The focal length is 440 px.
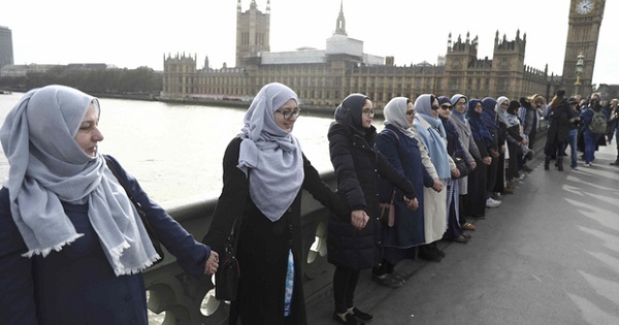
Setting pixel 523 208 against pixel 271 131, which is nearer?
pixel 271 131

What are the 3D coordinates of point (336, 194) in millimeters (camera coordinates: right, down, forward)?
(141, 165, 2287)

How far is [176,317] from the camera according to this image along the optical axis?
2.02 meters

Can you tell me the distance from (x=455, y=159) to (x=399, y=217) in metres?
1.28

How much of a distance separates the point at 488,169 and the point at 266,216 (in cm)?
433

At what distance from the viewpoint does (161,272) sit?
1854 millimetres

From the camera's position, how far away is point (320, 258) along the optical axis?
2996 mm

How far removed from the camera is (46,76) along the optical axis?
52.3 meters

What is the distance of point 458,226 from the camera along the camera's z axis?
13.9ft

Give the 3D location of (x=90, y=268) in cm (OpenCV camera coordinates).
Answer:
(-63, 31, 128)

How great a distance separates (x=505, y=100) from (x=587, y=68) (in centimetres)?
6395

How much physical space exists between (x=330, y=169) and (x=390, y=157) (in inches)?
17.5

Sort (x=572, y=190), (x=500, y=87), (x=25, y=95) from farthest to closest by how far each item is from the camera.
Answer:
1. (x=500, y=87)
2. (x=572, y=190)
3. (x=25, y=95)

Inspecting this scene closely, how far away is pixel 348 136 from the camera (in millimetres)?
2533

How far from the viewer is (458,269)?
3.49 metres

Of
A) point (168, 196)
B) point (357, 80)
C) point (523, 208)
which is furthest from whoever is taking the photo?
point (357, 80)

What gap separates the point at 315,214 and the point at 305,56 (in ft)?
255

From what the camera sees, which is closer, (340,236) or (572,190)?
(340,236)

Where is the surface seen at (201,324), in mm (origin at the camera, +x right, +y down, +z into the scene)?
(-521, 783, 2148)

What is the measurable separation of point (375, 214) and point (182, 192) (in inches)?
696

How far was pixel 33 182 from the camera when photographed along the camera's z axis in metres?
1.14

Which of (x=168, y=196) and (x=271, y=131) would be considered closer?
(x=271, y=131)

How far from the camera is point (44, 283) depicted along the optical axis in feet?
4.01
